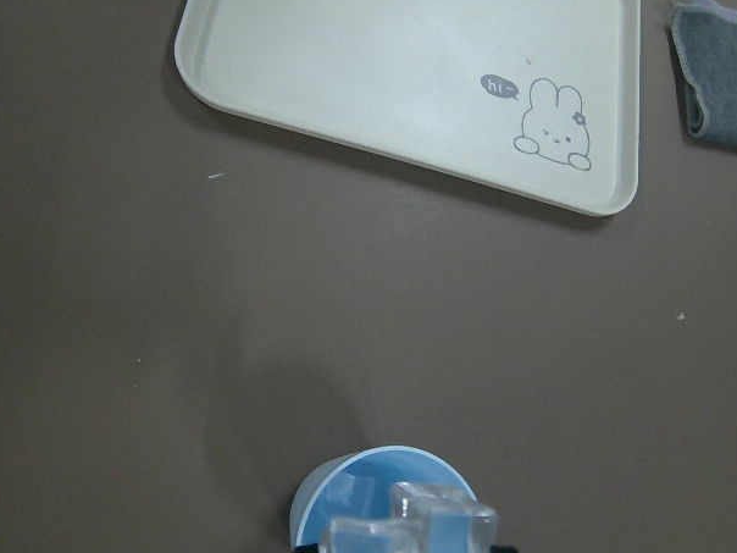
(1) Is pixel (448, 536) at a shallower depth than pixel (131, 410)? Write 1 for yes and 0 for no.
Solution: 1
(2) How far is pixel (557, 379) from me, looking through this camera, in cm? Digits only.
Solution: 34.5
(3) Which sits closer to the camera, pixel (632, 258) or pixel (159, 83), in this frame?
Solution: pixel (159, 83)
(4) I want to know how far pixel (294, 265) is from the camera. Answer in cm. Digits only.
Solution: 31.5
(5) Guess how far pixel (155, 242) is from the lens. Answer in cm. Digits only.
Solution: 29.6
